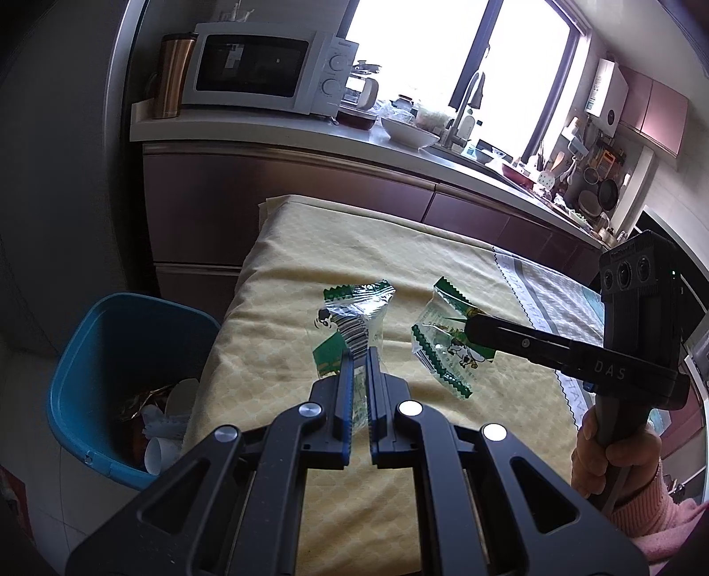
- Estimate, in the real 3D scene, the distance from point <177, 333> to point <174, 447>. (in metres) Tell me briefly.
- I'd say 0.139 metres.
- Which one is less deep in the scene, point <327, 165> or point <177, 333>? Tell me briefly.
- Point <177, 333> is in front.
- Checking: how far is point <174, 447> from my camera right now? (in metres) Tell me briefly.
- Close to 0.223 metres.
- camera to point <377, 180> distance pls
(in metres) Tell me briefly.
- The depth is 0.607 metres.
